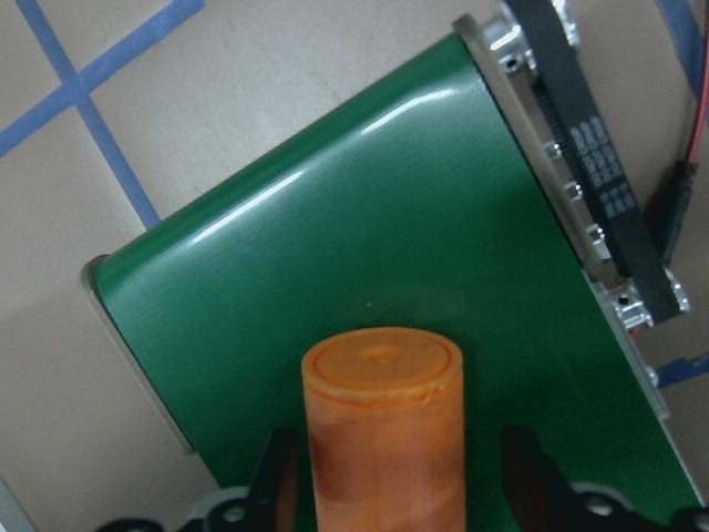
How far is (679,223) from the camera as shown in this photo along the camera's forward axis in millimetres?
203

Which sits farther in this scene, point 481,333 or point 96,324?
point 96,324

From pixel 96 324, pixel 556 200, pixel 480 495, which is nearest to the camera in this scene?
pixel 556 200

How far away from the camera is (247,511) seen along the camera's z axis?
11.0 centimetres

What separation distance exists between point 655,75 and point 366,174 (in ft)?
0.420

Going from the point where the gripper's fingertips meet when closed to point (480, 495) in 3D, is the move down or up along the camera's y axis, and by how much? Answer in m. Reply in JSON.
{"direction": "down", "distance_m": 0.020}

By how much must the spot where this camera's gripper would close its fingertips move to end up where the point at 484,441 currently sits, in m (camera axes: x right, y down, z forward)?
(0.030, 0.000, 0.009)

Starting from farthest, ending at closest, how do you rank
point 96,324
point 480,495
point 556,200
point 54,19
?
point 96,324 → point 54,19 → point 480,495 → point 556,200

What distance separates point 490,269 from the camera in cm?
15.6

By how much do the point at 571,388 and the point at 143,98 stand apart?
220mm

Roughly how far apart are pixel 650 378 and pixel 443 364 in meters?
0.073

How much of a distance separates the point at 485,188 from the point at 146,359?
132 mm

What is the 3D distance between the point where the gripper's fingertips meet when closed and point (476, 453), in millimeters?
30

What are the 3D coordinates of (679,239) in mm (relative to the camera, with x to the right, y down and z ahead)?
(132, -12, 209)

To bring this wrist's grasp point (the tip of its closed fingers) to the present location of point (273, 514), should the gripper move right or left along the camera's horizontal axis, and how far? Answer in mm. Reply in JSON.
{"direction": "left", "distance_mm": 32}

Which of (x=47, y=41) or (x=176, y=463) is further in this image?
(x=176, y=463)

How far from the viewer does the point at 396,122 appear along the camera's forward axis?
0.151m

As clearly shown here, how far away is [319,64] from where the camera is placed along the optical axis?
0.727 ft

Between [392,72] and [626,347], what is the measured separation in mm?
110

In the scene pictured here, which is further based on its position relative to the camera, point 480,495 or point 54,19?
point 54,19

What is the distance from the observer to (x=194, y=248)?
0.568 feet

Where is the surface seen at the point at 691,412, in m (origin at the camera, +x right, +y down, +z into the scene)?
(0.147, 0.064, 0.225)

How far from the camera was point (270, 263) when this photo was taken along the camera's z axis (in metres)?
0.169

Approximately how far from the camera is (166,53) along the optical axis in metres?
0.234

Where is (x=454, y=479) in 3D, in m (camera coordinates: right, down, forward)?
(0.028, 0.060, 0.146)

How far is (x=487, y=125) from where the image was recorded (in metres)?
0.146

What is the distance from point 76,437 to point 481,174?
10.96 inches
